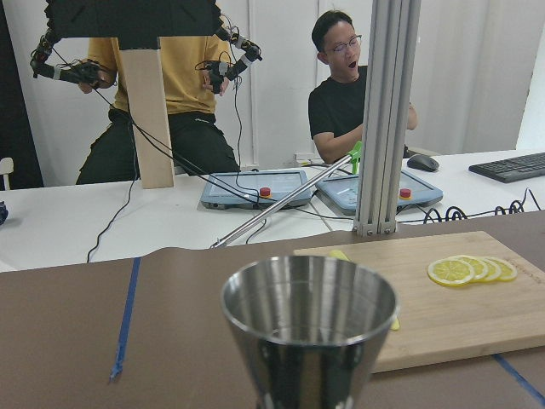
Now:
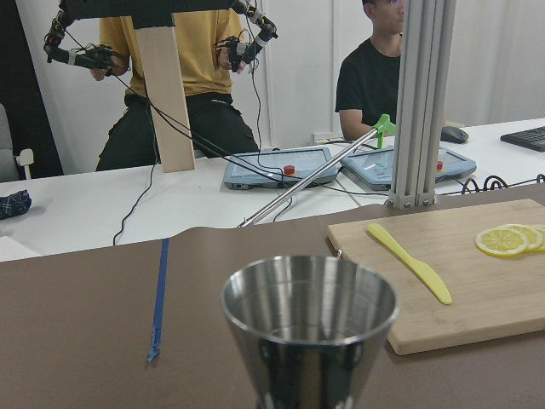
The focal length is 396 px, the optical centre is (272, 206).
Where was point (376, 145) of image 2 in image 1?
[351, 170]
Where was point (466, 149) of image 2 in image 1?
[435, 178]
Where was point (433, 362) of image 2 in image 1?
[377, 384]
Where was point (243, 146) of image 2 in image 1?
[222, 166]
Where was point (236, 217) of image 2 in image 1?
[210, 237]
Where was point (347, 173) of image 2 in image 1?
[321, 197]
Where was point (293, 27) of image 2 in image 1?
[278, 51]
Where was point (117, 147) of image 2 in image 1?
[97, 162]
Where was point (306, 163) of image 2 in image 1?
[283, 185]
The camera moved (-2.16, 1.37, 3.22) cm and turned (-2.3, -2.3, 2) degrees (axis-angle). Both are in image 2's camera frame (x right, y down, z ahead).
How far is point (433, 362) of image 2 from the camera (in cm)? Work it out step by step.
Same point in image 1: (377, 384)
Lens distortion: small
Corrected for the turn = (377, 384) rotated by (2.3, 2.3, -2) degrees = (398, 363)
Parallax in x = 398 - 433 = -35 px
Pixels from centre = 398 - 272 = 126 px
Depth = (focal length × move right - pixels from centre × move ahead) / parallax = (396 × (-2.16) - 126 × 3.22) / (-35) = (-855.36 - 405.72) / (-35) = -1261.08 / (-35) = 36.0 cm
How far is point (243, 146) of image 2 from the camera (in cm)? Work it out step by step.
Same point in image 1: (222, 166)
Lens distortion: small
Corrected for the turn = (222, 166) rotated by (2.3, 2.3, -2) degrees = (236, 152)
Parallax in x = 236 - 243 = -7 px, too small to triangulate
Depth ≈ 139.5 cm
